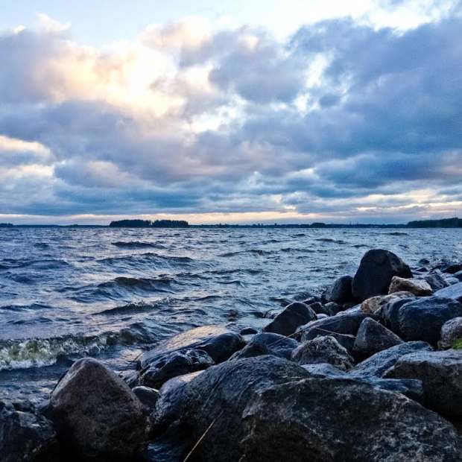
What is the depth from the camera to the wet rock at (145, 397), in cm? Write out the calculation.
Edges: (132, 388), (157, 400)
True size across the view ≈ 29.1 cm
Size in the image = √((157 − 132)² + (400 − 388)²) = 28 px
Focal length ≈ 460 px
Depth = focal length × true size ÷ size in the image = 460 × 29.1 ÷ 28 = 478.1 cm
